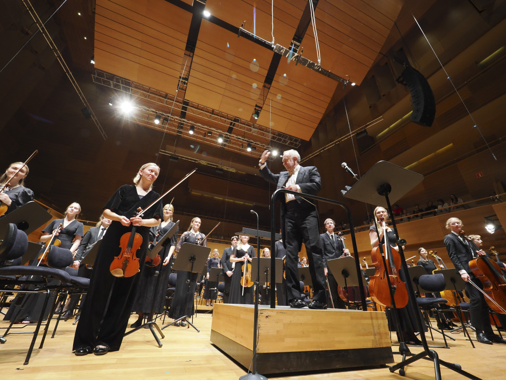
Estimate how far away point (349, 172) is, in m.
2.07
